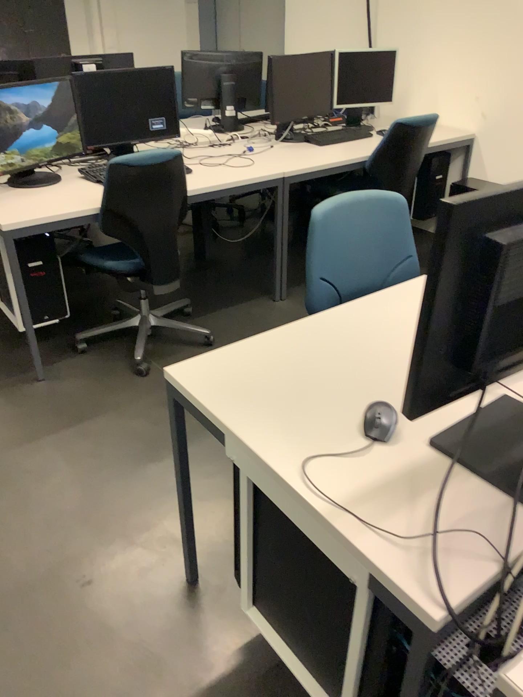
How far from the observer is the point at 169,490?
2.02 m

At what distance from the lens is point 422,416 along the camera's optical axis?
119 cm

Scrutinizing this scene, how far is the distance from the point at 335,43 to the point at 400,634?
4.38 meters

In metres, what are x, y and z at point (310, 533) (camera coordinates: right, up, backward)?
(0.09, -0.33, -1.01)

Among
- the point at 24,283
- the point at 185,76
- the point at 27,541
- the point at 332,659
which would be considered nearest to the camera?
the point at 332,659

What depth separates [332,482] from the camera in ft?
3.35

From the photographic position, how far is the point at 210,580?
170 cm

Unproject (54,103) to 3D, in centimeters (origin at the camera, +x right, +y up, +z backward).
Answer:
(-98, 113, -275)

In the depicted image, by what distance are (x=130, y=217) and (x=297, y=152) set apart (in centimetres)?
132

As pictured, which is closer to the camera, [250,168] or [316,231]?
[316,231]

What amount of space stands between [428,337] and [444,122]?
3548 millimetres

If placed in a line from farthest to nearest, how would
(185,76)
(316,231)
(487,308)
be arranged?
(185,76) → (316,231) → (487,308)

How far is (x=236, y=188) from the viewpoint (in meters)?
2.84

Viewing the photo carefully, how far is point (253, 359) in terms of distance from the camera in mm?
1381

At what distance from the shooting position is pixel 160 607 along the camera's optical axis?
5.32ft

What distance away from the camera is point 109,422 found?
7.74 ft

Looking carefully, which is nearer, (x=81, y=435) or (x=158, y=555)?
(x=158, y=555)

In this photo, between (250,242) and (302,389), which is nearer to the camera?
(302,389)

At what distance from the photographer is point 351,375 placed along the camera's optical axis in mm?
1319

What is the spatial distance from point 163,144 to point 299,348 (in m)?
2.19

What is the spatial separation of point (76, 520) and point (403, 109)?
3582 mm

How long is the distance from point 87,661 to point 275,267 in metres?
2.15

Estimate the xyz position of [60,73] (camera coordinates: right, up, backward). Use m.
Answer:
(-1.08, 1.44, -3.12)
